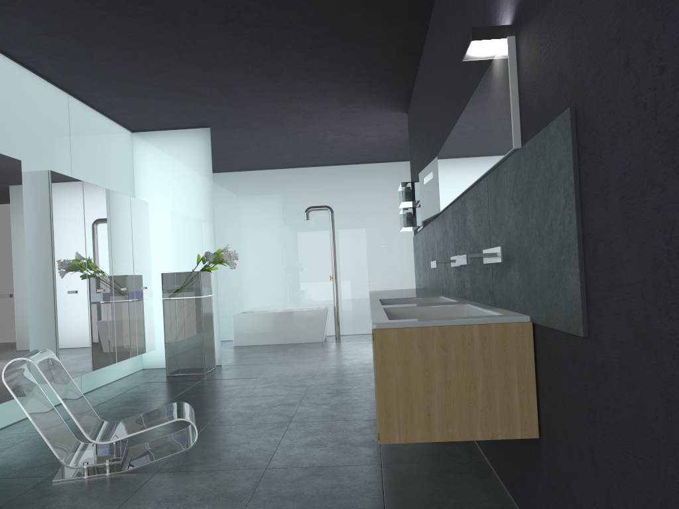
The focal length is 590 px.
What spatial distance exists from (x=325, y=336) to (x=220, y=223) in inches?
139

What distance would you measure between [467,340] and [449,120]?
2.71 m

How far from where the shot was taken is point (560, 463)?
2.42 metres

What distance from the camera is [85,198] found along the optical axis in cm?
684

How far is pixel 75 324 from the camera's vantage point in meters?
6.47

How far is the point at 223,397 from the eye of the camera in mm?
6687

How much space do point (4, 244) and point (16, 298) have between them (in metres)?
0.51

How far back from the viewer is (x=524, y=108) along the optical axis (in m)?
2.66

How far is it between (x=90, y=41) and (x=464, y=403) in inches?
208

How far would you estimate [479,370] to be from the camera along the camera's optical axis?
269 centimetres

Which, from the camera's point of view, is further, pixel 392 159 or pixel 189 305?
pixel 392 159

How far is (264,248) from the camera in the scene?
43.0 ft

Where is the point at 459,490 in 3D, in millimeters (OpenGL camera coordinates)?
(714, -1329, -3505)

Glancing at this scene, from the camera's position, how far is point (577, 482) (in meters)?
2.23

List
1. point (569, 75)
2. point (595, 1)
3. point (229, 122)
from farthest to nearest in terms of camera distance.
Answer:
point (229, 122) → point (569, 75) → point (595, 1)

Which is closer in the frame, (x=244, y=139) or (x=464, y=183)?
(x=464, y=183)

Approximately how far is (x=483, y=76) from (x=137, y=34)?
3811mm

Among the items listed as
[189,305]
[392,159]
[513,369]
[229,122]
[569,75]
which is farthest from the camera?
[392,159]

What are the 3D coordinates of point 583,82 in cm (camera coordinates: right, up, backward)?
(81, 61, -195)

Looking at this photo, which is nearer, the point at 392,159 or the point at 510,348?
the point at 510,348

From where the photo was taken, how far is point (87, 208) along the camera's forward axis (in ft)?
22.6

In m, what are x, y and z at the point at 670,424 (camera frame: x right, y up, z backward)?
(0.84, -0.40, -1.50)

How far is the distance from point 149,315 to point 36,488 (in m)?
4.85
